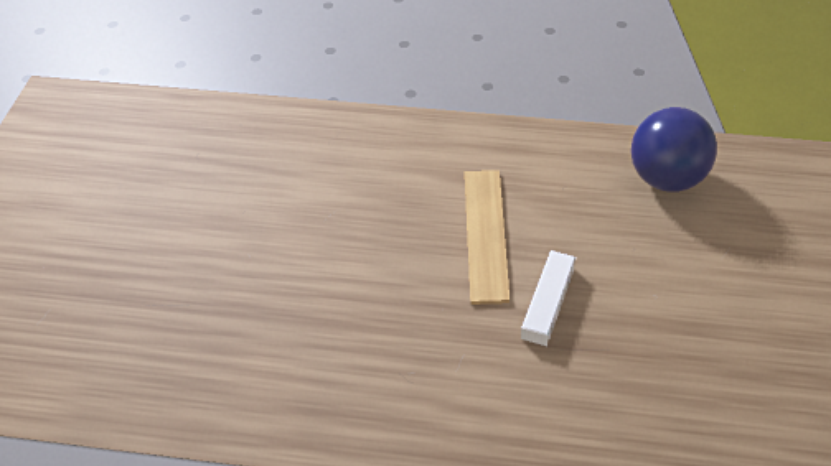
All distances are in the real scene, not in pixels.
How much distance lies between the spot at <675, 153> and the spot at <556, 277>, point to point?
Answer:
9.7 cm
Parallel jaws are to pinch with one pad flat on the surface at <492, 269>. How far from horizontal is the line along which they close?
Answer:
90°
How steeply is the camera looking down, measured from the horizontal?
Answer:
50°
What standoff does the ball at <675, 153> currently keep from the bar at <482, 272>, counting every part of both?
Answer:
7.8 cm
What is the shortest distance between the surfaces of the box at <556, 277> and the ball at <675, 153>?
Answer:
6.7 cm
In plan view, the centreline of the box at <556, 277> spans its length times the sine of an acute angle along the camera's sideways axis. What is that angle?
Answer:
25°
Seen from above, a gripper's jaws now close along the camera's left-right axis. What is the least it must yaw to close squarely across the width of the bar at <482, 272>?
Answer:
4°
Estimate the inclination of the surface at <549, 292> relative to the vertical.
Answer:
90°
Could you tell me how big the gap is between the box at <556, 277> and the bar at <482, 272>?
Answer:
1.3 cm
